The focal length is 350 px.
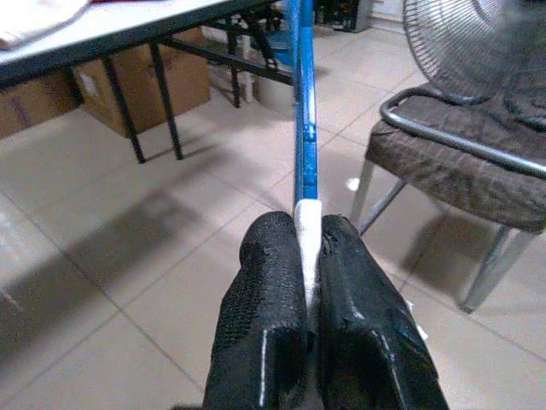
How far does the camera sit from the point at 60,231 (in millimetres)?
1060

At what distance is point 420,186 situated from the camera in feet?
2.54

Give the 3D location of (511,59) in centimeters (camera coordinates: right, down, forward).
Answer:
(44.7, -28.2, 65.0)

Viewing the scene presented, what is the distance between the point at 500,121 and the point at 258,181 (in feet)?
2.45

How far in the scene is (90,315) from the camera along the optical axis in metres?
0.89

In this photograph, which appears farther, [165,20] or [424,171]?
[424,171]

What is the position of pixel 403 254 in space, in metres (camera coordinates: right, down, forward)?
(0.379, 0.139, 1.033)

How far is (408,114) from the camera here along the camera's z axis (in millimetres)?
822

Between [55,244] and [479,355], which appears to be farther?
[55,244]

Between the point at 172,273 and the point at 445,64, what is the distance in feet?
2.78

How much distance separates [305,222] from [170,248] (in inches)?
39.72

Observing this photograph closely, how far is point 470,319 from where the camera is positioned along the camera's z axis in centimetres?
90.5

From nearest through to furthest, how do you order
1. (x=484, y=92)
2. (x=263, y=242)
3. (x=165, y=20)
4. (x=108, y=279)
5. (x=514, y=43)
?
(x=263, y=242) → (x=165, y=20) → (x=514, y=43) → (x=484, y=92) → (x=108, y=279)

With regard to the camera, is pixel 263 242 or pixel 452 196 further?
pixel 452 196

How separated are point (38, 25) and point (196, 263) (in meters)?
0.73

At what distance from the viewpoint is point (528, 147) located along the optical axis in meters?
0.75

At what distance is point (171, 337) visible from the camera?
85.2cm

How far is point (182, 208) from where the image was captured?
3.756ft

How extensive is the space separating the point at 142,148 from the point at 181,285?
66.7 cm

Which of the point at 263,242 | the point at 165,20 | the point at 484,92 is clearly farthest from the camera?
the point at 484,92

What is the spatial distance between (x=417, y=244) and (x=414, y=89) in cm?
45.9

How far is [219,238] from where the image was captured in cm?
106.5

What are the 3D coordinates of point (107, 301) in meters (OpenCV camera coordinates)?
(-0.448, 0.249, 0.910)
